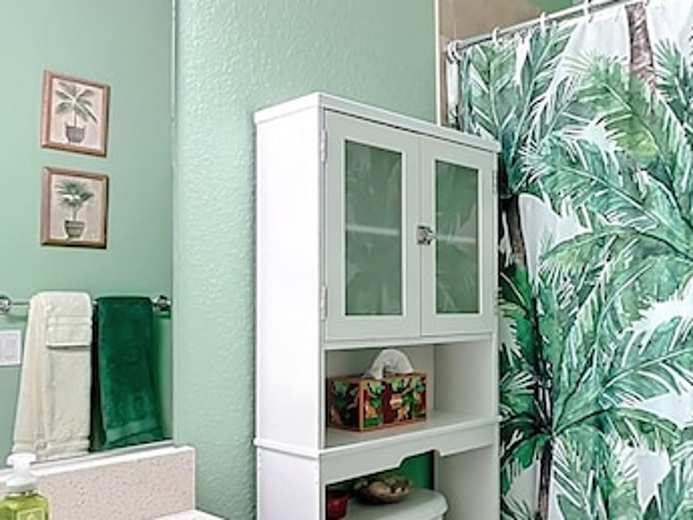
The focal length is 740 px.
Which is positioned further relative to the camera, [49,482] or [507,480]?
[507,480]

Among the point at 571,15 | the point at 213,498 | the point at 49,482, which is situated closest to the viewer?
the point at 49,482

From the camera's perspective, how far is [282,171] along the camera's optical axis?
5.09ft

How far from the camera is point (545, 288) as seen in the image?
1.81m

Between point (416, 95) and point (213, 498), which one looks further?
point (416, 95)

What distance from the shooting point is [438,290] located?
1.74m

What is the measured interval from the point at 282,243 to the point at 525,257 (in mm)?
675

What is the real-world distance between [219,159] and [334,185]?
25 cm

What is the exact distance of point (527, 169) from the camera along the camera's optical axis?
1871 mm

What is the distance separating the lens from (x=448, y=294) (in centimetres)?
177

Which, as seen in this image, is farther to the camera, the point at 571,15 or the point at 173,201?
the point at 571,15

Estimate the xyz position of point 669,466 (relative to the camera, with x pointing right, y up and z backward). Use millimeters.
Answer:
(729, -467, -1557)

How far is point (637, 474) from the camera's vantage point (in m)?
1.61

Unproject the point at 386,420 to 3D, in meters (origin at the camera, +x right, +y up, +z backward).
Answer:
(0.10, -0.37, -1.69)

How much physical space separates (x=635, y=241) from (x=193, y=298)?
0.98 meters

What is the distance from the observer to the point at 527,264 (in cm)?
186

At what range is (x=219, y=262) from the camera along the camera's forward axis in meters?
1.55

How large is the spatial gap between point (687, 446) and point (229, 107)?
4.03ft

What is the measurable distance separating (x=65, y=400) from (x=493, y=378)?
3.29 feet

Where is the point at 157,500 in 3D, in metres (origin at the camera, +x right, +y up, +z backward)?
(-0.35, -0.45, -1.40)

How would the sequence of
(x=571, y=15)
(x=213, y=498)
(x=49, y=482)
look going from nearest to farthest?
(x=49, y=482) → (x=213, y=498) → (x=571, y=15)

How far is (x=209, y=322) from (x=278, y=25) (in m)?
0.67

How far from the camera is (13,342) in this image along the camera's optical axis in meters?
1.29
